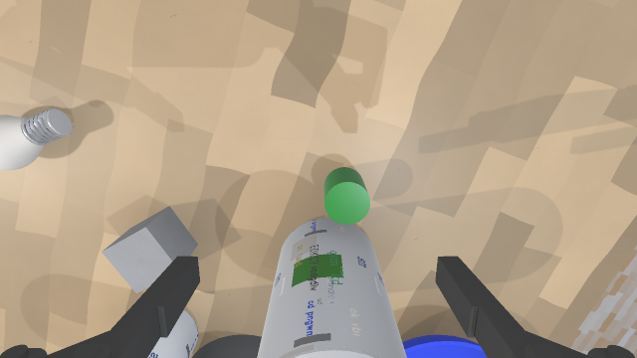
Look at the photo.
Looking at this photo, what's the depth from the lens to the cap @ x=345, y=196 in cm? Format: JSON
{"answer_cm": 19.5}
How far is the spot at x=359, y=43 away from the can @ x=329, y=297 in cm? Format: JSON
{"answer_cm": 14.1}
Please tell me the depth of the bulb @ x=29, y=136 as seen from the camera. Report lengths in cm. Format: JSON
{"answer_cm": 19.4}
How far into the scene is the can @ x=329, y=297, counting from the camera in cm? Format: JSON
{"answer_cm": 14.7}
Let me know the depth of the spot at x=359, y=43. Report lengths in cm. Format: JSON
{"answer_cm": 20.0}
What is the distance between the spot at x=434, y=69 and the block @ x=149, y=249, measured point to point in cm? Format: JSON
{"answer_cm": 19.9}
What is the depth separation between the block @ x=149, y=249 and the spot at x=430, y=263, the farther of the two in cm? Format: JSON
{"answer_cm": 3.9}
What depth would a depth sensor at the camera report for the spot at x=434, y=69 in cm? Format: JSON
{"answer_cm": 20.4}
